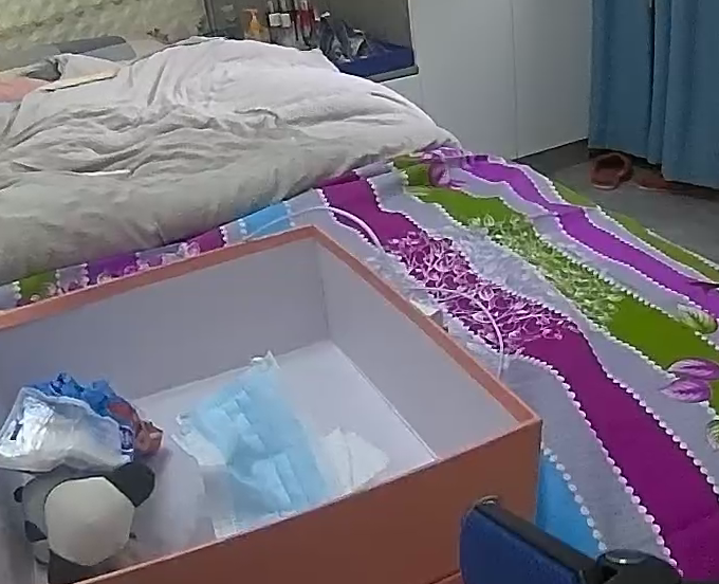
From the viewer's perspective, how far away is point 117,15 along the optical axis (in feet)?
6.677

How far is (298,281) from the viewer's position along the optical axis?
69.6cm

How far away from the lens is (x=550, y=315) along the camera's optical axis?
0.705 meters

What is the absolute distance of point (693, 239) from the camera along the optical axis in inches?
82.17

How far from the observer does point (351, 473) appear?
499mm

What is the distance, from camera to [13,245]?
2.730 ft

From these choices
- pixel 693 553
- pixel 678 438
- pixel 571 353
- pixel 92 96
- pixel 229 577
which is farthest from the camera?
pixel 92 96

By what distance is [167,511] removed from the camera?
1.591 ft

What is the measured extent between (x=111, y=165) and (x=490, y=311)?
2.057 feet

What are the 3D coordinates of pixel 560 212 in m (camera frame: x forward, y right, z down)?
(0.941, 0.249, -0.098)

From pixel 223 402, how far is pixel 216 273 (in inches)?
6.24

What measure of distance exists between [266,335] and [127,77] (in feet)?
2.928

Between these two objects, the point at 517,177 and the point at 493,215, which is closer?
the point at 493,215

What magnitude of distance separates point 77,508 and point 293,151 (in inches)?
27.18

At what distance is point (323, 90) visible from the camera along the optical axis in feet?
4.380

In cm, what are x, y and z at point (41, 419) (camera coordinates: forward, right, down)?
(46.6, -20.0, 8.1)

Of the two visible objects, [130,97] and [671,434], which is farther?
[130,97]

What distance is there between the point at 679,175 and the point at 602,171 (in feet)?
0.962

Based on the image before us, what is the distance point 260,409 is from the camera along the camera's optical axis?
1.755ft

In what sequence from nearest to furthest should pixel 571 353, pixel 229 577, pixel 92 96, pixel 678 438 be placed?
pixel 229 577, pixel 678 438, pixel 571 353, pixel 92 96

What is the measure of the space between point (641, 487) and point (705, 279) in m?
0.334

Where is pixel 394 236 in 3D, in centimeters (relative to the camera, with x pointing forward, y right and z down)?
(90.6, 4.1, -6.4)

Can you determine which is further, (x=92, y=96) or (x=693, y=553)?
(x=92, y=96)
